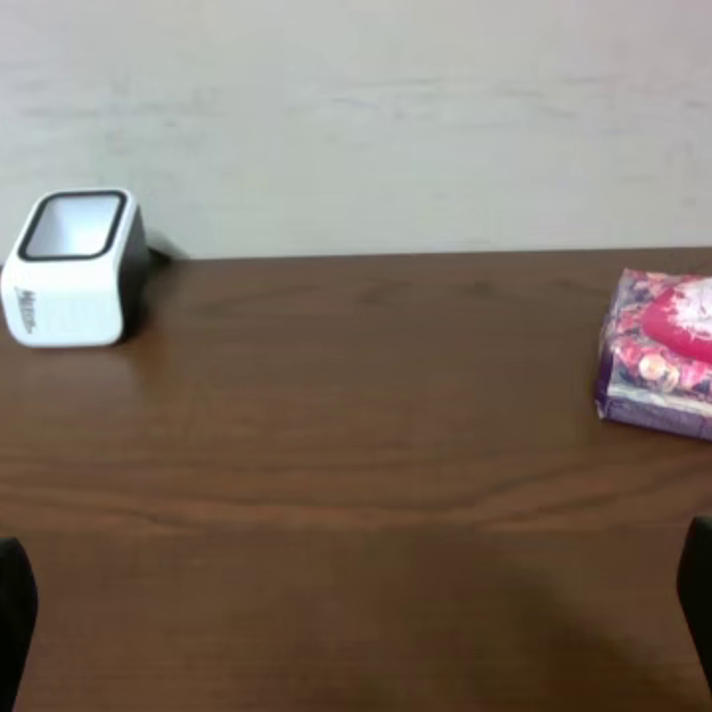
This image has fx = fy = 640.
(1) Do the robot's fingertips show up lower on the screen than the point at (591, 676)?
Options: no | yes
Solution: no
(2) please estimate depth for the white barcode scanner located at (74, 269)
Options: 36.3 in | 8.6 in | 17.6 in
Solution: 17.6 in
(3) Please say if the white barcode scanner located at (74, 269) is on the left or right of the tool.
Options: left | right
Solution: left
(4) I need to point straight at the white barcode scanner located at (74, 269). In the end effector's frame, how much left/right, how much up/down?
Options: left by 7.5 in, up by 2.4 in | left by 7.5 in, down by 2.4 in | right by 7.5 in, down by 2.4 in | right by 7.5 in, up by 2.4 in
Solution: left by 7.5 in, down by 2.4 in
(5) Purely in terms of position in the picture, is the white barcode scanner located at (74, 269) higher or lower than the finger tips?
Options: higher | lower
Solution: higher
